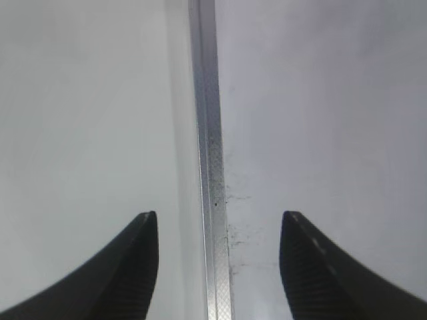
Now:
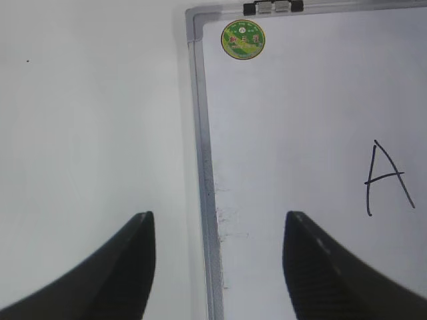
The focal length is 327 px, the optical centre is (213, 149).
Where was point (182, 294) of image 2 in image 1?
out of view
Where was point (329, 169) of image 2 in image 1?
[406, 168]
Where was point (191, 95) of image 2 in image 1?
[190, 34]
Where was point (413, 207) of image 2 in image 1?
out of view
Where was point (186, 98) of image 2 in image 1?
[181, 39]
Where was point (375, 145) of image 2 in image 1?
out of view
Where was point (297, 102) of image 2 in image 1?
[369, 53]
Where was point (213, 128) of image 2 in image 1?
[225, 96]
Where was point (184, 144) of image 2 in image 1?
[177, 121]
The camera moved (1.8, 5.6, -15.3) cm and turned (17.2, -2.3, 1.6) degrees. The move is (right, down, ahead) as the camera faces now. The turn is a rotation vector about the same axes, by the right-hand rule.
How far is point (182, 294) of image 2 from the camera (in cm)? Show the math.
Same point in image 1: out of view, so can't triangulate
Estimated depth ≈ 34.6 cm
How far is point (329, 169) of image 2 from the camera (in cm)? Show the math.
Same point in image 1: (406, 168)
Lens distortion: small
Without the rotation = (406, 168) rotated by (-17.2, 2.3, -1.6) degrees = (439, 267)
Disparity in x = 439 − 329 = 110 px
Pixels from centre = 439 − 213 = 226 px
Depth = (focal length × move right − pixels from centre × move ahead) ÷ disparity = (327 × 1.8 − 226 × (-15.3)) ÷ 110 = (588.6 − (-3457.8)) ÷ 110 = 4046.4 ÷ 110 = 36.8 cm
